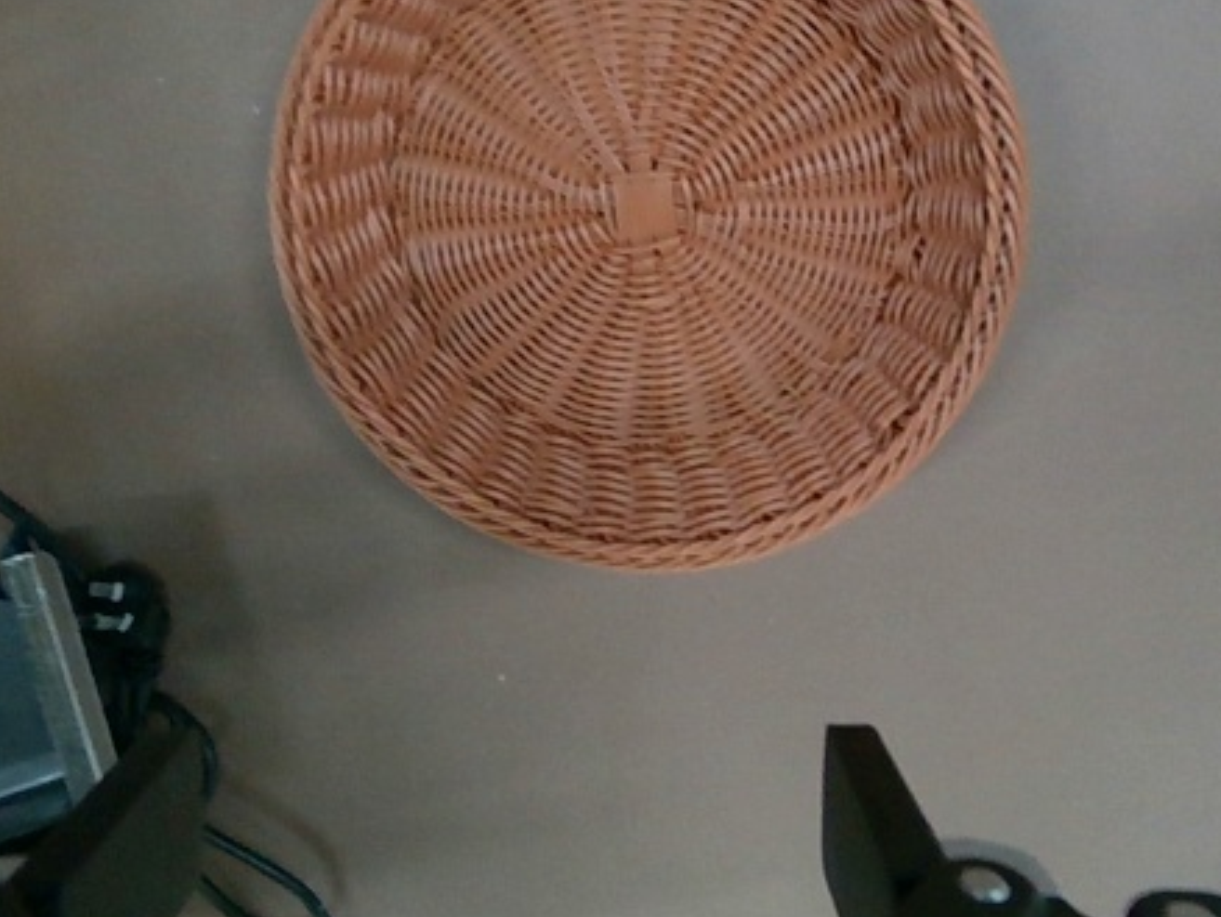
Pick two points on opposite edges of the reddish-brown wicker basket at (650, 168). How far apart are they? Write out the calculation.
Physical size ≈ 28.7 cm
Opposite edges: (271, 193), (1021, 193)
Size in pixels = 1021 − 271 = 750 px
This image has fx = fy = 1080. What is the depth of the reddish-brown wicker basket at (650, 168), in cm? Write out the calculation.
Distance = focal length × physical size ÷ size in pixels = 1080 × 28.7 ÷ 750 = 41.3 cm
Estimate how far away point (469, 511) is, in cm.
45.2
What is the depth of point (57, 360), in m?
0.50
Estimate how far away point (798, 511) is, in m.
0.45
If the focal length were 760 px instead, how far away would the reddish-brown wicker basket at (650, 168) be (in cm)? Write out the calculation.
Distance = focal length × physical size ÷ size in pixels = 760 × 28.7 ÷ 750 = 29.1 cm
